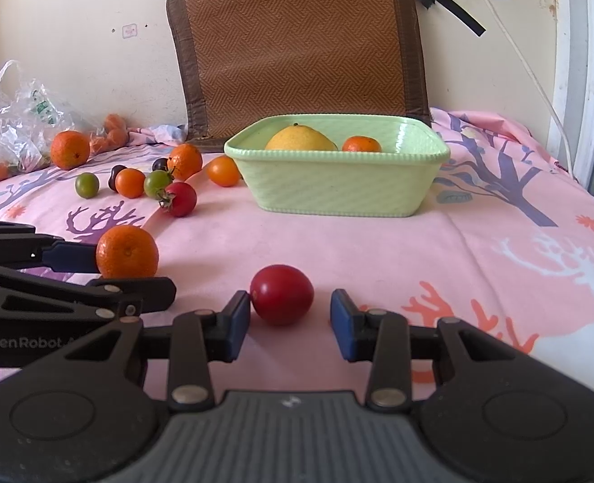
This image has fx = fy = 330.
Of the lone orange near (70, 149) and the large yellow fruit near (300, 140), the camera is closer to the large yellow fruit.
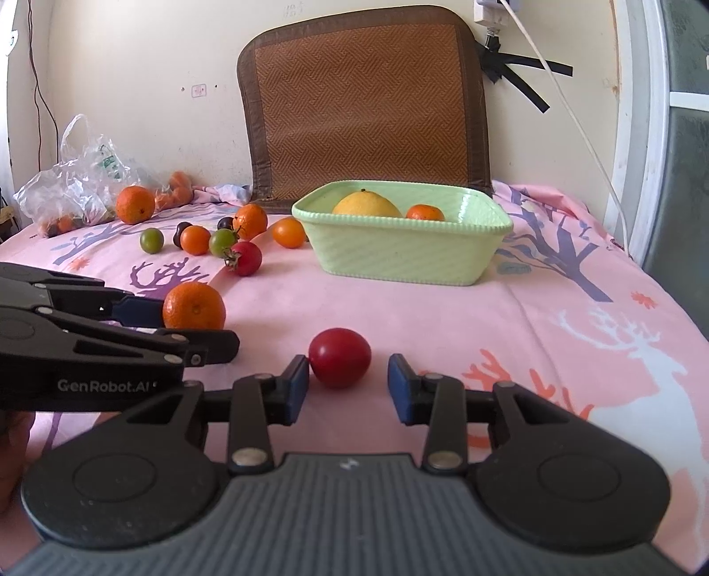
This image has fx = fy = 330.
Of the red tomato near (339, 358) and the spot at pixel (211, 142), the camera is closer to the red tomato near (339, 358).
